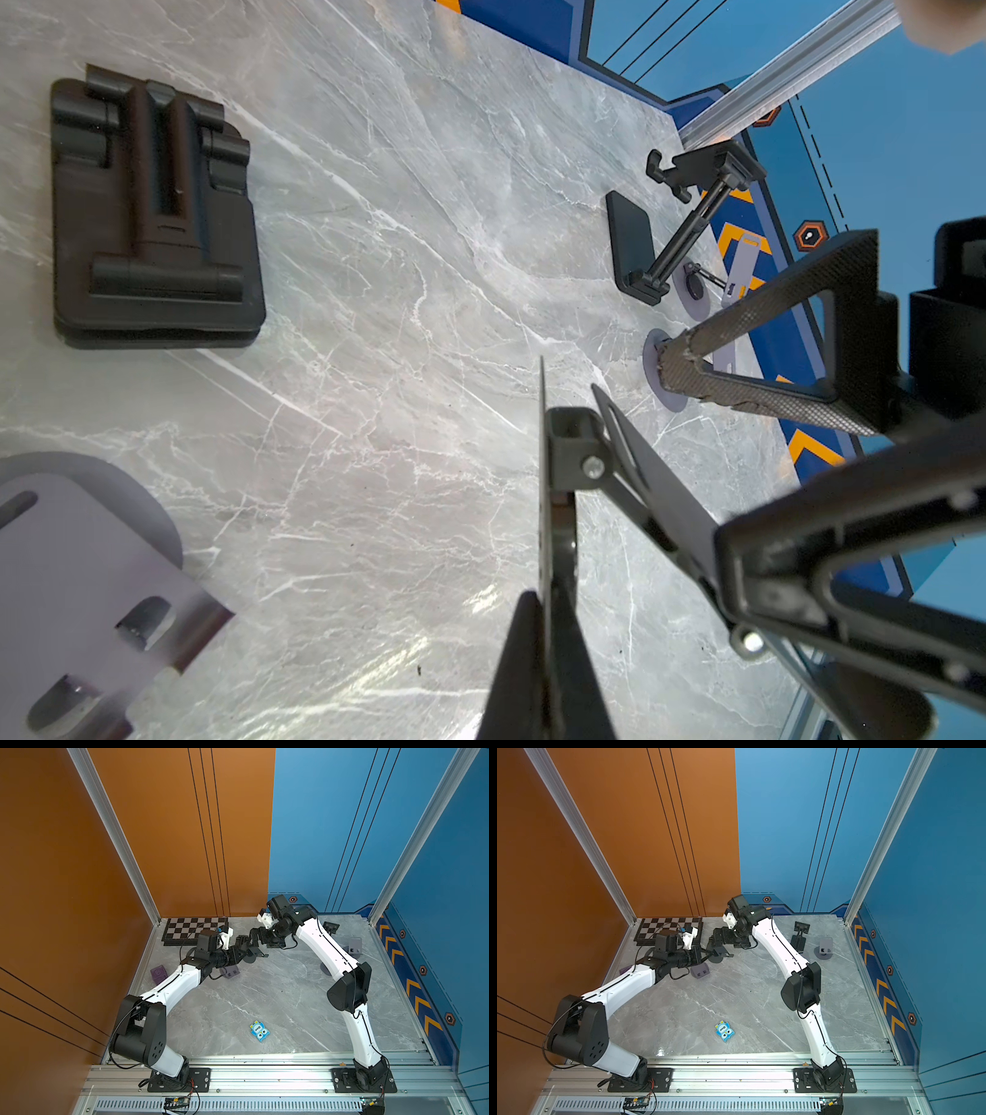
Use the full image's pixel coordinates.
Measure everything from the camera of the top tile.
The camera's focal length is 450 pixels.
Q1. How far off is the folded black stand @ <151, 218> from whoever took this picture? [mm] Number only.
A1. 183

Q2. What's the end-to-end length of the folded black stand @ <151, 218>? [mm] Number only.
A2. 111

